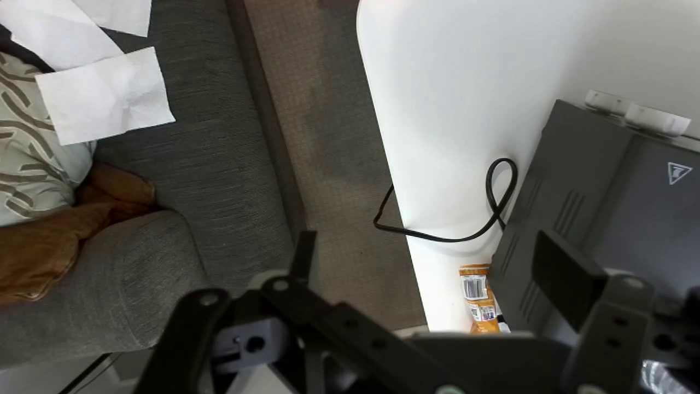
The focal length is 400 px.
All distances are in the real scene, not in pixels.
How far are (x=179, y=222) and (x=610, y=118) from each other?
84.3cm

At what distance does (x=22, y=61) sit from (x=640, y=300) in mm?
1117

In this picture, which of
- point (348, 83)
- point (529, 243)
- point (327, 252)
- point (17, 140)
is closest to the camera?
point (529, 243)

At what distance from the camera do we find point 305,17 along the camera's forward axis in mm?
1203

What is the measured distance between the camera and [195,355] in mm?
87

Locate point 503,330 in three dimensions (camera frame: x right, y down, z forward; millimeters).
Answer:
(183, 160, 487)

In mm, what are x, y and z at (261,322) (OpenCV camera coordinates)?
(-25, 34, 111)

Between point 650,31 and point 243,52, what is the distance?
0.84 meters

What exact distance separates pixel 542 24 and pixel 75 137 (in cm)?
91.0

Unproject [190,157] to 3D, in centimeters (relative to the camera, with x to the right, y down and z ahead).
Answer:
(-35.4, -9.1, 87.6)

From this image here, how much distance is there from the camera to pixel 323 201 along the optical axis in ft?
4.45

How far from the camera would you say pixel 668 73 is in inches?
17.24

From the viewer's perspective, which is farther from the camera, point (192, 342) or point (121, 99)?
point (121, 99)

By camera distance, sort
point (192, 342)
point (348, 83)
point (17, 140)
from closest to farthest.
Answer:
point (192, 342) < point (17, 140) < point (348, 83)

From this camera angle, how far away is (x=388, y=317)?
4.804 ft

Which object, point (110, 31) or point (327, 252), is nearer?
point (110, 31)

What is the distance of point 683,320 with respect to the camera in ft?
0.36

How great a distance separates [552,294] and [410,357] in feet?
0.30

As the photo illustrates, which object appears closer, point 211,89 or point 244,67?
point 211,89

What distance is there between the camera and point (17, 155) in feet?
2.57

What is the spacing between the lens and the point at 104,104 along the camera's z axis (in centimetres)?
85.7

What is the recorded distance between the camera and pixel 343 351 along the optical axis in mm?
83

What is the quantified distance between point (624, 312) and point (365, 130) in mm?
1201
